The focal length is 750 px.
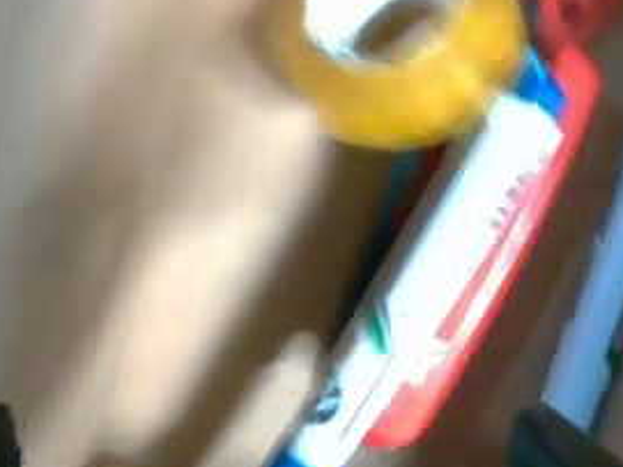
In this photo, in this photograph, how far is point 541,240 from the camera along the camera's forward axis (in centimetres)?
20.7

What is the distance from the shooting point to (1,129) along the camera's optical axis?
206 mm

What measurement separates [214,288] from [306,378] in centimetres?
3.7

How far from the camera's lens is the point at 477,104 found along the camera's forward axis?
16.4cm

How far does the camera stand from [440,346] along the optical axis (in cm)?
17.2

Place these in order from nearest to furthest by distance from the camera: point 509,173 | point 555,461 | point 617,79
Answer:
point 555,461 → point 509,173 → point 617,79

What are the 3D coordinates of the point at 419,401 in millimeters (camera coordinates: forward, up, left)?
(179, -39, -25)

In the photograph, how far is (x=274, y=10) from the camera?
19.9cm

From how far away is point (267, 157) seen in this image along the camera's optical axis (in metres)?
0.206

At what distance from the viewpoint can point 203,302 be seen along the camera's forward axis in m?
0.214

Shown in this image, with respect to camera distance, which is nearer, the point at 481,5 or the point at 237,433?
the point at 481,5

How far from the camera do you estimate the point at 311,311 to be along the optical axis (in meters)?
0.214

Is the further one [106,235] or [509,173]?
[106,235]

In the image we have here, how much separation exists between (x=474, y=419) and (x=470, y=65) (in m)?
0.105

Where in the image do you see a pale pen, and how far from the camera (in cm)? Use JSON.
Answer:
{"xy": [612, 272], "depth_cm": 19.8}

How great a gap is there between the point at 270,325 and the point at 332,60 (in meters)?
0.081

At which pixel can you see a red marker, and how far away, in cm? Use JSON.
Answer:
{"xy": [566, 146], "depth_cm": 16.9}

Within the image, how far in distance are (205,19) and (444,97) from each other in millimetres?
74

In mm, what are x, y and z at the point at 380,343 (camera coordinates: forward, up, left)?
(169, -24, -15)

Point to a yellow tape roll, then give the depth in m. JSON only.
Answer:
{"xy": [394, 28], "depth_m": 0.174}
